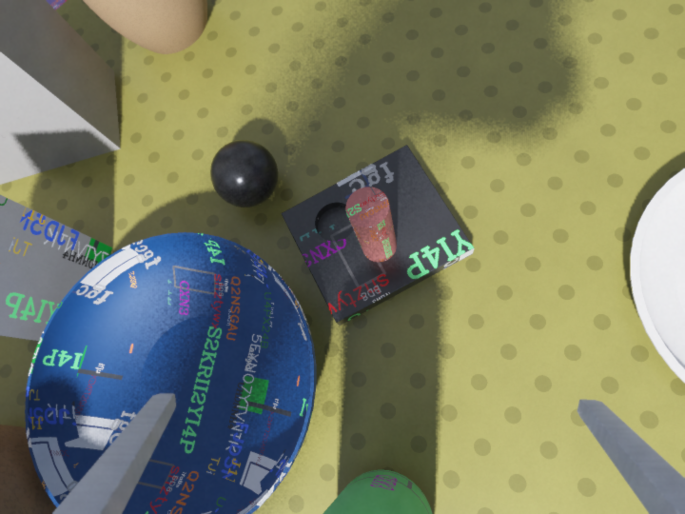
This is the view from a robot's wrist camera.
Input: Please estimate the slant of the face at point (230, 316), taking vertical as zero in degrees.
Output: Around 67°
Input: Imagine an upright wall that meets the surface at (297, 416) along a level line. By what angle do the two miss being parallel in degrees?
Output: Around 45°
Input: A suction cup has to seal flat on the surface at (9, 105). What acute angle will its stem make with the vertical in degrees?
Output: Around 90°
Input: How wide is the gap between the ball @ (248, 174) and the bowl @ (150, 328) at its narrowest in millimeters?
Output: Around 32 mm
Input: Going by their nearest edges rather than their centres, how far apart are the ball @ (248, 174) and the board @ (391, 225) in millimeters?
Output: Around 13 mm
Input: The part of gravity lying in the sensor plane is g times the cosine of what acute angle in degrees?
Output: Around 71°
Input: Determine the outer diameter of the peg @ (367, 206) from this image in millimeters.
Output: Around 21 mm
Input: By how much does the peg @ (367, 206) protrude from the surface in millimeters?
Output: Around 62 mm
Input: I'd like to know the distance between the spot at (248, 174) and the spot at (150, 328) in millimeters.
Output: Around 117 mm
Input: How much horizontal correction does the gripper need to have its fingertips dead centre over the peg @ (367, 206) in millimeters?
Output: Around 89 mm
